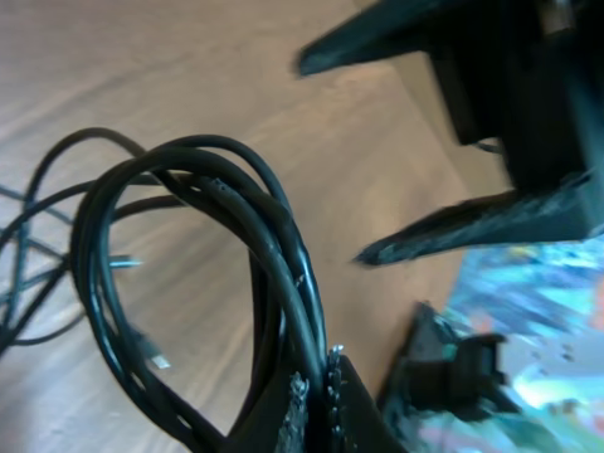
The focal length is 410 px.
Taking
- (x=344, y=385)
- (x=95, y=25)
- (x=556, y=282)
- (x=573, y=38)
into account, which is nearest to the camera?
(x=344, y=385)

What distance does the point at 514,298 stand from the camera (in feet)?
3.412

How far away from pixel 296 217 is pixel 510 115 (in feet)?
1.273

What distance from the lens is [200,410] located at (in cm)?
37.8

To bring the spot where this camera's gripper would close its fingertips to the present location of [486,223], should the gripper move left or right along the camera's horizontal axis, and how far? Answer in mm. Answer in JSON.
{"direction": "right", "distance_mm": 61}

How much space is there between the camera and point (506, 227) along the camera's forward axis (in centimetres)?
14.0

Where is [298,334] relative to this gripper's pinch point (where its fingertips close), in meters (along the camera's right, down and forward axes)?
(-0.004, -0.012, -0.011)

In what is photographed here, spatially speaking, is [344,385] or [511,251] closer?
[344,385]

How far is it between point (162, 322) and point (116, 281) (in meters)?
0.056

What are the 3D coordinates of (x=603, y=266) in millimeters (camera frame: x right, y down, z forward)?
(685, 90, 888)

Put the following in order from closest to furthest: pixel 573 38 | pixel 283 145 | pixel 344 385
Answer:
pixel 344 385 < pixel 573 38 < pixel 283 145

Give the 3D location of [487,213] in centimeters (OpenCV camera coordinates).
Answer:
(6.6, -0.5, 14.1)

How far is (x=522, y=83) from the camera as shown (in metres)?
0.153

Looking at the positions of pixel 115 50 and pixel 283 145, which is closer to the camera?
pixel 115 50

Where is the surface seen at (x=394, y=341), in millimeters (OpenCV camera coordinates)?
(135, 168, 589)

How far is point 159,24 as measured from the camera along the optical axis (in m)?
0.492

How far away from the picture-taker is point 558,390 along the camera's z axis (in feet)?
1.240

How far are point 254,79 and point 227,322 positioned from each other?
0.337 metres

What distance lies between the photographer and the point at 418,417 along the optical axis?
0.500 metres

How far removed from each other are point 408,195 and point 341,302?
0.294 meters

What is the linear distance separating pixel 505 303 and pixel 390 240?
41.57 inches

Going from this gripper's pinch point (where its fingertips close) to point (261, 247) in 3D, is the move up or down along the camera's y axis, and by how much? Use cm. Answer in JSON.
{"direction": "up", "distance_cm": 2.9}

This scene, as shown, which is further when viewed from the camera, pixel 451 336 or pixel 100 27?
pixel 451 336

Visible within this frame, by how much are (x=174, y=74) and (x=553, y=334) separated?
1064 mm

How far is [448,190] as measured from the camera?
0.866m

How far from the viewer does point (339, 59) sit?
0.516ft

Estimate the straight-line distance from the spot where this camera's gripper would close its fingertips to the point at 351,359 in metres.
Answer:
0.453
